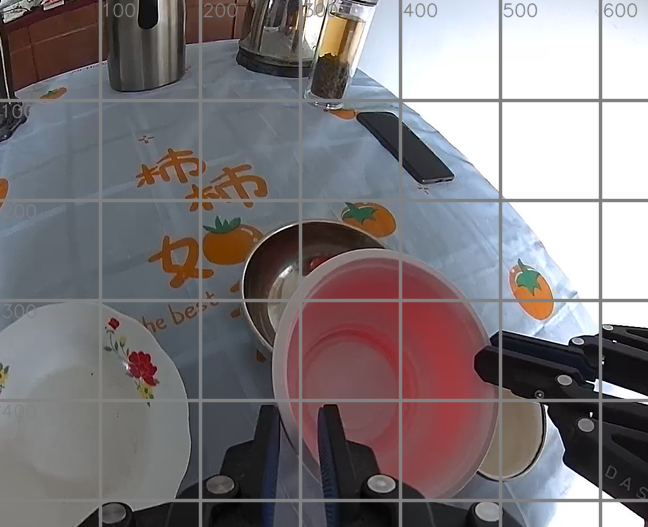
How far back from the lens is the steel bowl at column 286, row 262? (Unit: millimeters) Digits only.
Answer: 266
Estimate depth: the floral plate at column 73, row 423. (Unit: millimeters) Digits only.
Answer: 180
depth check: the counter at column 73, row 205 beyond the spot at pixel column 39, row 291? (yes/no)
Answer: yes
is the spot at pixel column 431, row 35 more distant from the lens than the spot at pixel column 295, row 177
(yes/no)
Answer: yes
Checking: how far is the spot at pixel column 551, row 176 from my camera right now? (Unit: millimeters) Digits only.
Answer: 1082
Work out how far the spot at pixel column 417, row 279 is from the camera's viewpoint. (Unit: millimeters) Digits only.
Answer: 177
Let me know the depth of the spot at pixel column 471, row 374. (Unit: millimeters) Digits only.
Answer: 166
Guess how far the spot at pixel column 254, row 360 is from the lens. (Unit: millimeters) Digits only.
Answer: 258
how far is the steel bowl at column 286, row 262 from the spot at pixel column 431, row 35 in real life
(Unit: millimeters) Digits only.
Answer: 1754
